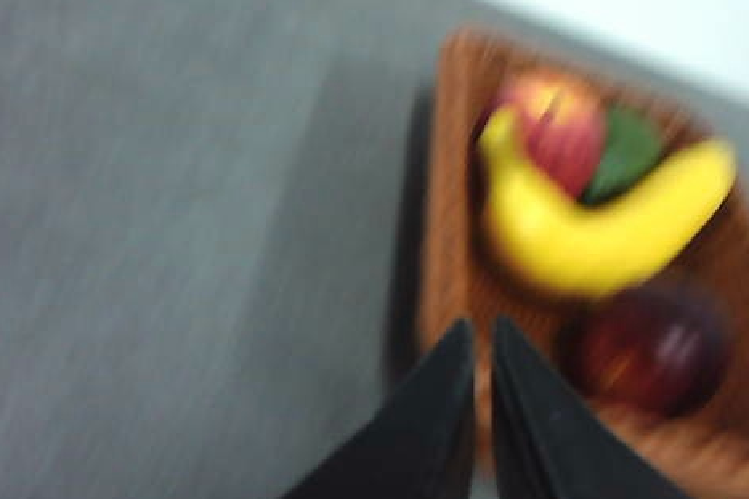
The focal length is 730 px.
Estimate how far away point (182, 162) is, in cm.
35.1
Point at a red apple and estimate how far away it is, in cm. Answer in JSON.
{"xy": [651, 348], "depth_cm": 29.1}
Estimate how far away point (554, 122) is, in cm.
37.3
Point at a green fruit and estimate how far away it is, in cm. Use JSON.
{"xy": [629, 156], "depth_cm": 42.3}
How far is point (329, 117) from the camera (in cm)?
43.7
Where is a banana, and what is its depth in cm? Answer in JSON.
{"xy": [573, 251], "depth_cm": 33.4}
